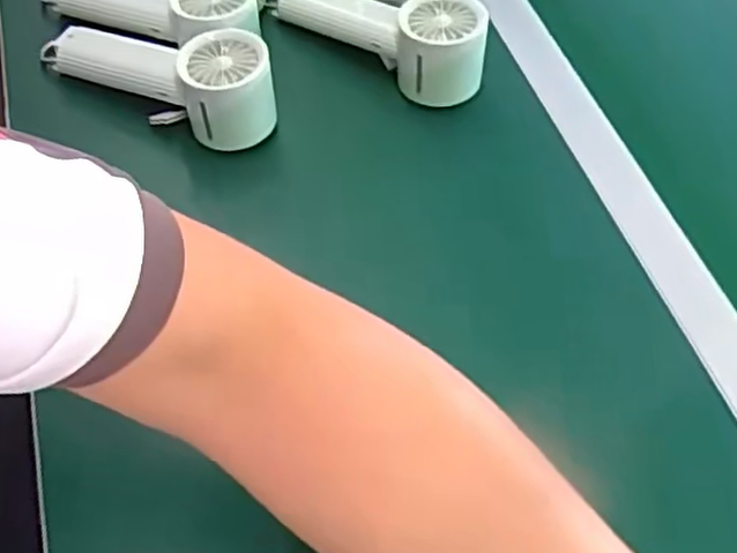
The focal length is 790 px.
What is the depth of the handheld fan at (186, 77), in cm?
57.6
